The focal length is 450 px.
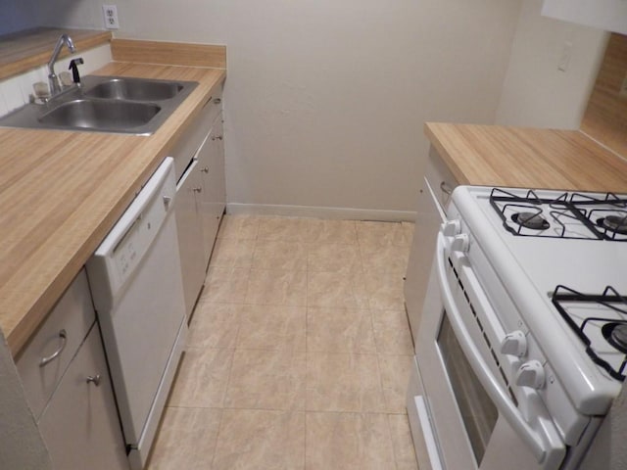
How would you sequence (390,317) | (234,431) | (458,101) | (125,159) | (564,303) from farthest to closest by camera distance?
(458,101) > (390,317) > (234,431) > (125,159) > (564,303)

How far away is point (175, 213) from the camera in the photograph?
1.69m

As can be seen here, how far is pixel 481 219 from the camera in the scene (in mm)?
1093

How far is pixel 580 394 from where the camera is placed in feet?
2.14

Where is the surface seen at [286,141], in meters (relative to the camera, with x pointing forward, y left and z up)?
(2.83, 0.17, 0.59)

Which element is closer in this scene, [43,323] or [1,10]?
[43,323]

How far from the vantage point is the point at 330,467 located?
5.07 ft

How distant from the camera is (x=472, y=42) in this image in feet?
8.37

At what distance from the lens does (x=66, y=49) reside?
2.07 meters

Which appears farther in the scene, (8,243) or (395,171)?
(395,171)

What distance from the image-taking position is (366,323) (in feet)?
7.19

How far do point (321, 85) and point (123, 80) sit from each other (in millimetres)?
1092

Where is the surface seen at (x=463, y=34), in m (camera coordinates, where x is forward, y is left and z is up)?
(2.53, -0.85, 1.13)

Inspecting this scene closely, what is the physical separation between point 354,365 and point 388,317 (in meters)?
0.38

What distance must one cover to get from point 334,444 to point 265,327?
0.66 m

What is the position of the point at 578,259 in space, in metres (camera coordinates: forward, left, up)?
(0.98, -0.58, -0.05)

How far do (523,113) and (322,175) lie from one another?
1.22 metres

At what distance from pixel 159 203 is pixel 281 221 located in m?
1.67

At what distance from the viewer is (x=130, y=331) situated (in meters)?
1.22

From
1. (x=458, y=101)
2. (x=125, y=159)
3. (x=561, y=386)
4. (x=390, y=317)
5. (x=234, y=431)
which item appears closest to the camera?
(x=561, y=386)

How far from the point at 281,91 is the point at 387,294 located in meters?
1.34

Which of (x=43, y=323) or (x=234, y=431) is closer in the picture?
(x=43, y=323)

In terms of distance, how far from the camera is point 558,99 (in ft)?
6.73
